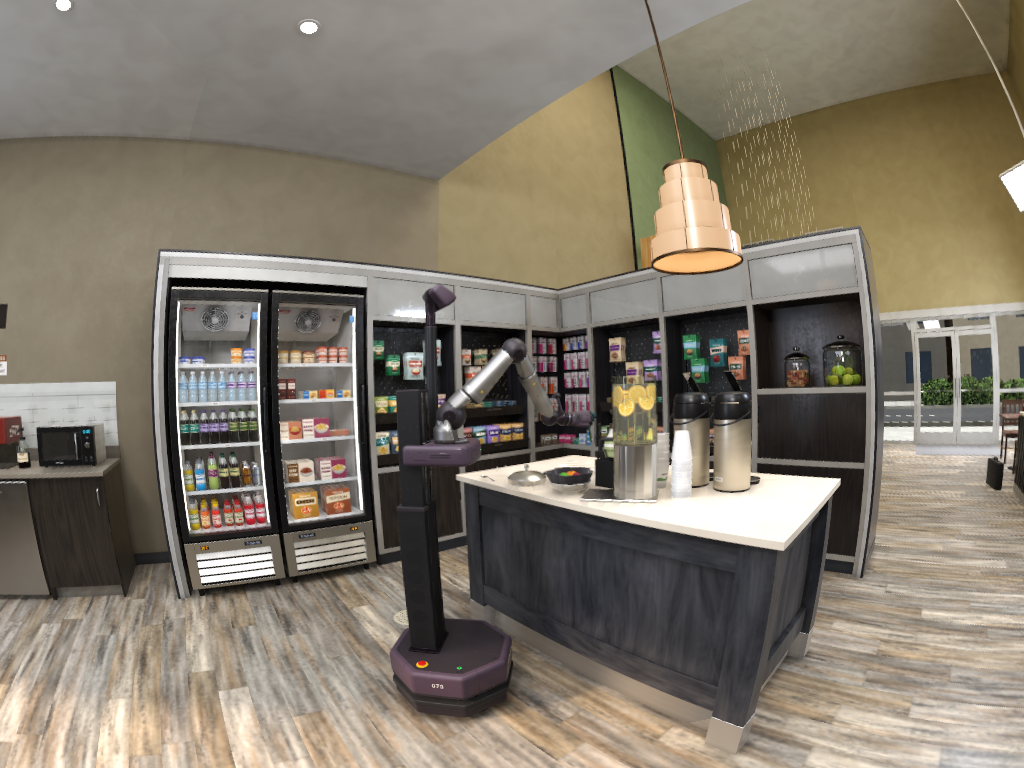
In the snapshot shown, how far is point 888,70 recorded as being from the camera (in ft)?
16.92

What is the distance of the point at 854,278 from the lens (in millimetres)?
2317

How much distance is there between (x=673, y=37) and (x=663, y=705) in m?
8.93

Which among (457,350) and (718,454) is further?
(457,350)

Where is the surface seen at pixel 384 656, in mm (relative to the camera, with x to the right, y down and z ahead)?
(-657, 1404, 1975)

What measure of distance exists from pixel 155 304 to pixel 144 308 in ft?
2.77

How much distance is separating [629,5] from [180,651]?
4508 mm

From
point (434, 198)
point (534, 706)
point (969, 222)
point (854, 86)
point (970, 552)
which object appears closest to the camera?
point (534, 706)

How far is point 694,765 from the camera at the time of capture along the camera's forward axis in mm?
1107

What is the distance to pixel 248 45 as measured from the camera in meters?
2.02

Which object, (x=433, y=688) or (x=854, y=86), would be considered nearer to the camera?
(x=433, y=688)

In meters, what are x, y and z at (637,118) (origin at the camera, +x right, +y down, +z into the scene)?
(2.325, -4.919, 7.164)

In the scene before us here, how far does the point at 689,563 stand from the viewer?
4.505ft

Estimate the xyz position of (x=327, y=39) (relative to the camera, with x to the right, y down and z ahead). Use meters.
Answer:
(-1.199, -2.239, 2.167)

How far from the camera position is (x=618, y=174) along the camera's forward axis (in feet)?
21.73

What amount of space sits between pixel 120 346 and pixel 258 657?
8.631 ft

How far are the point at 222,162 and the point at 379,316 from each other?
7.102 ft

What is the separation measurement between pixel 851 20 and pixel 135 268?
409.67 inches

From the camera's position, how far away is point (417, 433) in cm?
168.5

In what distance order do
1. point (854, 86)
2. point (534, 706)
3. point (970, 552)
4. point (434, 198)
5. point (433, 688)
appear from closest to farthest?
point (433, 688) < point (534, 706) < point (970, 552) < point (434, 198) < point (854, 86)

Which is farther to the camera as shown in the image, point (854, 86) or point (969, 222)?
point (854, 86)

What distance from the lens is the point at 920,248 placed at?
5.98 m

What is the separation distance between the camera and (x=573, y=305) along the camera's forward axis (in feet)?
14.32
